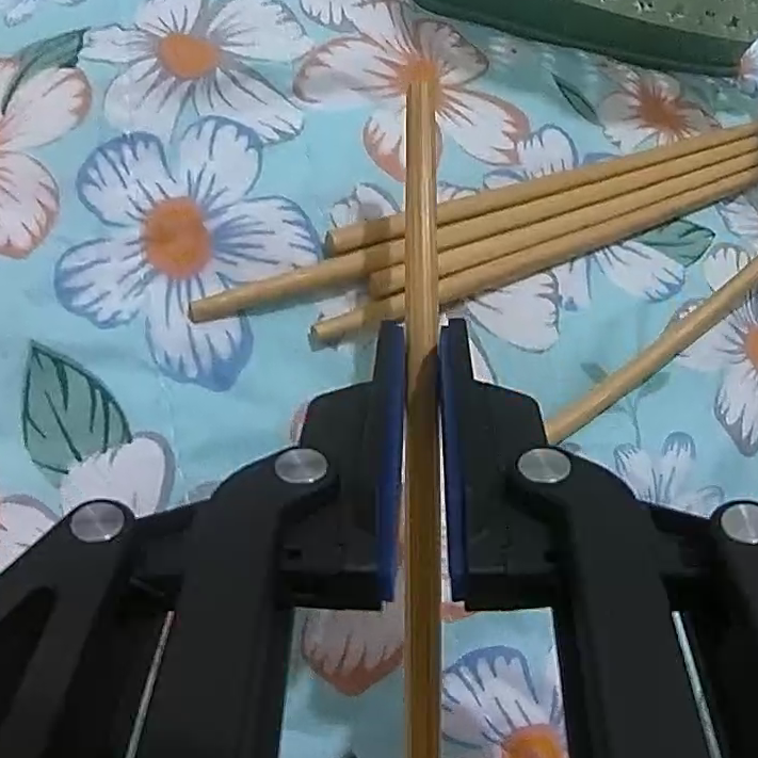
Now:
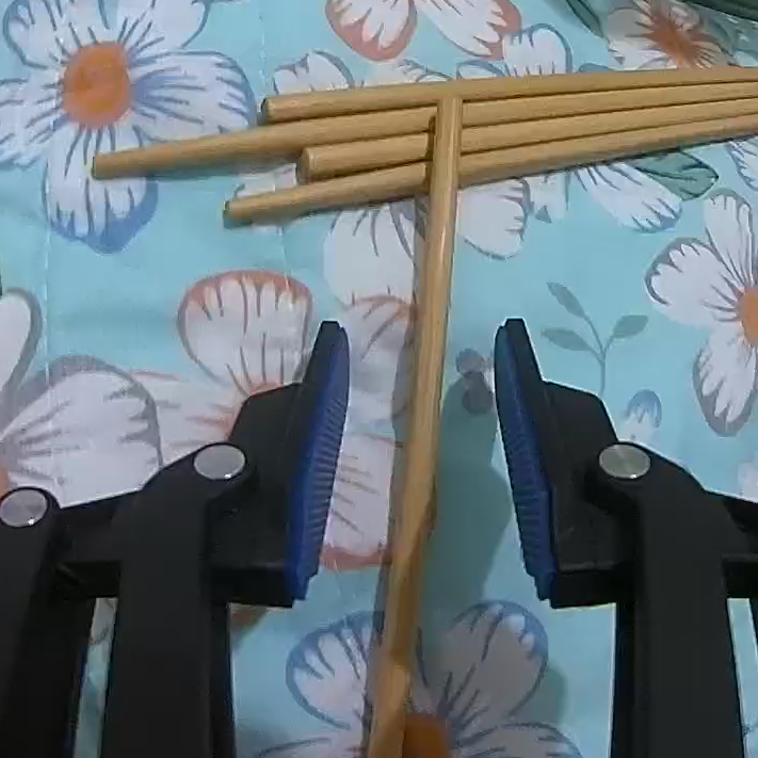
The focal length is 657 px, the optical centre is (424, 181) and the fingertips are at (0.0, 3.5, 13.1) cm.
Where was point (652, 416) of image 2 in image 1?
[688, 452]
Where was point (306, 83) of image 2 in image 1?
[359, 214]
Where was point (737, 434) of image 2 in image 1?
out of view
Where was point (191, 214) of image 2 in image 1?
[282, 343]
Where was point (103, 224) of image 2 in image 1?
[211, 365]
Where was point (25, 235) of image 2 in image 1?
[141, 383]
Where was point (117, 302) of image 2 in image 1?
[238, 431]
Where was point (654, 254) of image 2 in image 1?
[666, 319]
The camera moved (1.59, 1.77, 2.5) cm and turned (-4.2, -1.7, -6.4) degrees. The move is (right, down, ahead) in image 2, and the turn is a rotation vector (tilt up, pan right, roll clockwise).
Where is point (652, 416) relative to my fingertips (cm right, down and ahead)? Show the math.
Same point in image 1: (688, 452)
Lens distortion: too large to triangulate
Estimated depth ≈ 14.4 cm
Right of the camera ≈ 5.5 cm
Down from the camera ≈ 5.7 cm
From the fingertips = (right, down, depth) - fingertips = (5.5, 5.7, 14.4) - (0.0, 3.5, 13.1) = (5.5, 2.2, 1.3) cm
If I closed now, would that point be between the fingertips? no
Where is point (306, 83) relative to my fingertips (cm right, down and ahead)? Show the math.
Same point in image 1: (359, 214)
Lens distortion: small
Without the rotation = (359, 214) rotated by (4.2, 1.7, 6.4) degrees = (378, 160)
Parallax in y = 160 - 83 = 77 px
Pixels from centre = 160 - 181 = -21 px
Depth = (focal length · move down - pixels from centre · move ahead) / parallax = (657 · 1.77 - (-21) · 2.5) / 77 = (1162.89 - (-52.5)) / 77 = 1215.39 / 77 = 15.8 cm
Right of the camera = (x - centre x) · depth / focal length = (306 - 424) · 15.8 / 657 = -2.8 cm
Down from the camera = (y - centre y) · depth / focal length = (83 - 181) · 15.8 / 657 = -2.4 cm
From the fingertips = (right, down, depth) - fingertips = (-2.8, -2.4, 15.8) - (0.0, 3.5, 13.1) = (-2.8, -5.9, 2.7) cm
If I closed now, would that point be between the fingertips? no
